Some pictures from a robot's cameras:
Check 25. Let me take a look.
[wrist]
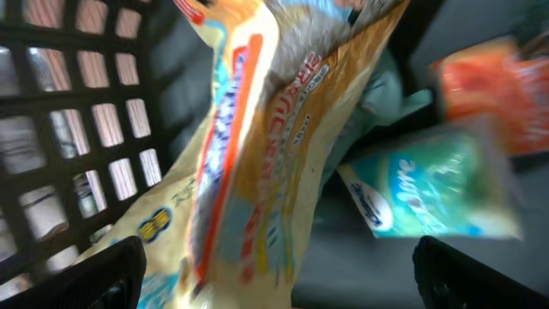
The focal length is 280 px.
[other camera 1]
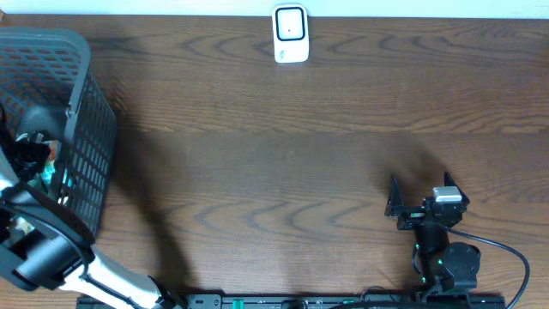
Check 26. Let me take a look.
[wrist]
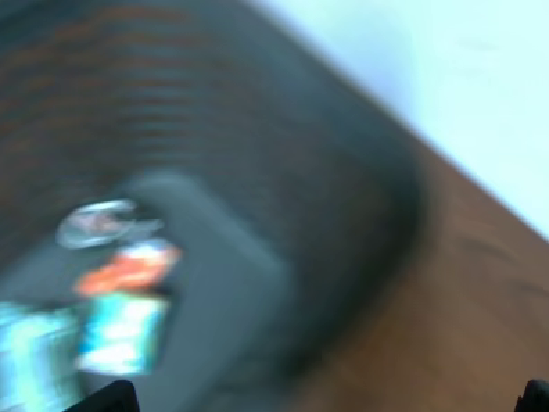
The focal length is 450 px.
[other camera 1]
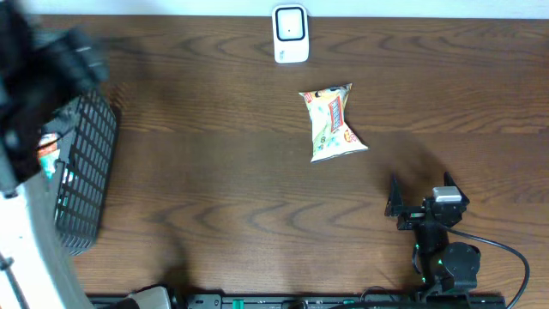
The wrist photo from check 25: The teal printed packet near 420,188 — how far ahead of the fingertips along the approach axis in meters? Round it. 0.04 meters ahead.
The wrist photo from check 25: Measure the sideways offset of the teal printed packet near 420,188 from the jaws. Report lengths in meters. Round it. Probably 0.07 meters right.
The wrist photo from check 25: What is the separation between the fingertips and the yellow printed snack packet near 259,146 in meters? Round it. 0.04 meters.
